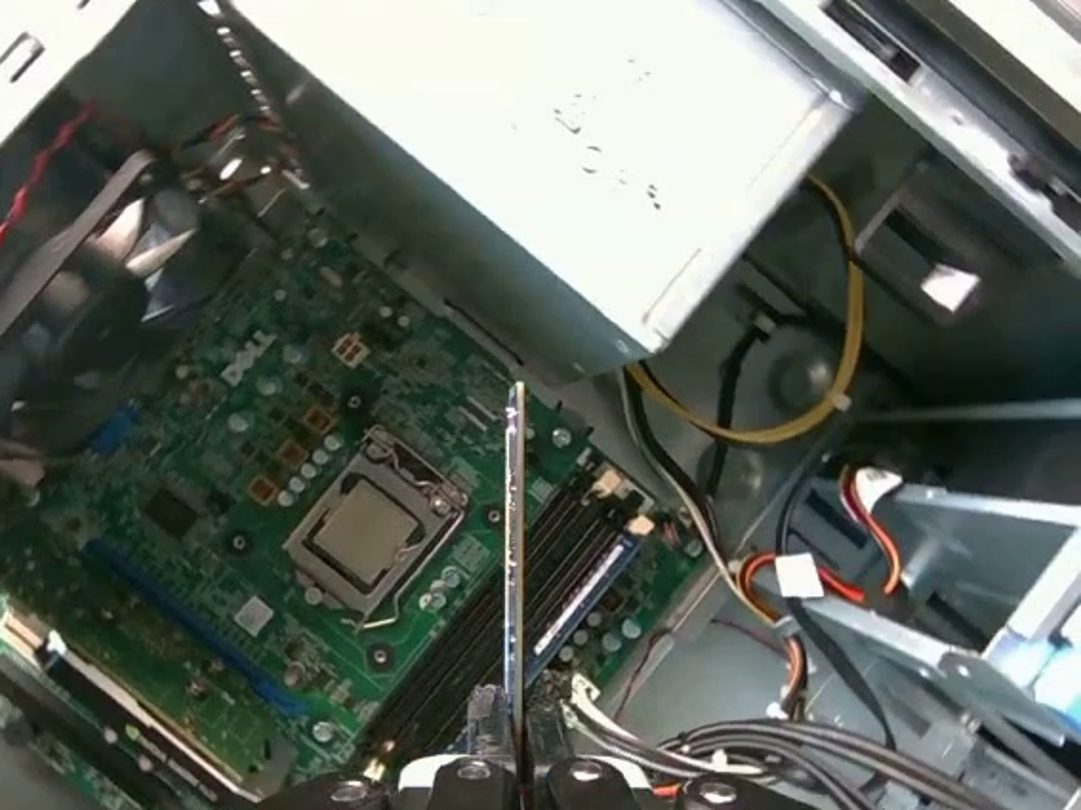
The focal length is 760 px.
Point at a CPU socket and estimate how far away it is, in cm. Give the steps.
Pixel: (387, 513)
Opposite edges: (328, 591), (425, 461)
Size in pixels = √((425 − 328)² + (591 − 461)²) = 162 px
True size ≈ 6.6 cm
Depth = focal length × true size ÷ size in pixels = 760 × 6.6 ÷ 162 = 31.0 cm
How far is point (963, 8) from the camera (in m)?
0.167
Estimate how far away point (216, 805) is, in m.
0.241
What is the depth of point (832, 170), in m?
0.233
